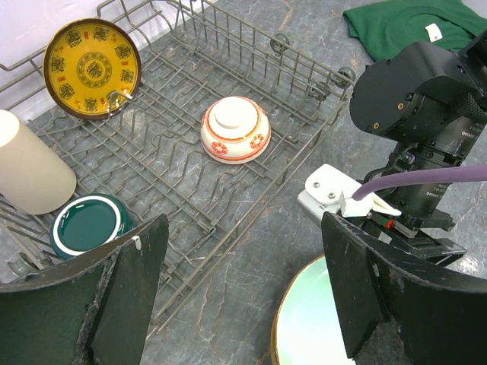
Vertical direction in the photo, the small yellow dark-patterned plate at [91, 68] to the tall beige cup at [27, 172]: down.
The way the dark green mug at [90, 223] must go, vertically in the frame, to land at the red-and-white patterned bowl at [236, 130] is up.
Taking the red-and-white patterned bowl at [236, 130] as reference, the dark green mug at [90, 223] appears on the left side in the photo.
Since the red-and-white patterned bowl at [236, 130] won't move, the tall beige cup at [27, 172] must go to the right in the image to meet it.
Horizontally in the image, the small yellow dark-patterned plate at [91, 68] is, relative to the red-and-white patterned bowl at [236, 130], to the left.
